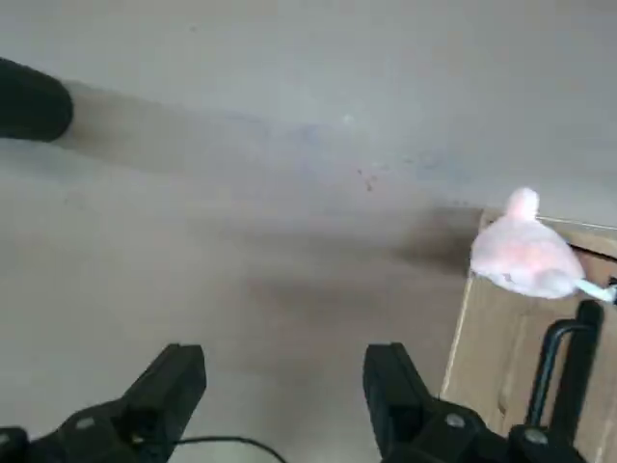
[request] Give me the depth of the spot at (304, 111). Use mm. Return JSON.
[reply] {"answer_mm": 535}
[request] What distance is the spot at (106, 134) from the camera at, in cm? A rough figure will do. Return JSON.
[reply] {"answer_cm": 54}
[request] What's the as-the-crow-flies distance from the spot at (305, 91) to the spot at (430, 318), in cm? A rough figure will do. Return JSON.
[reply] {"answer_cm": 39}
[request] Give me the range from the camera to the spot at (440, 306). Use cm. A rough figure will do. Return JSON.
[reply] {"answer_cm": 58}
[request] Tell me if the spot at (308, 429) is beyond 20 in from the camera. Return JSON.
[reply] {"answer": true}
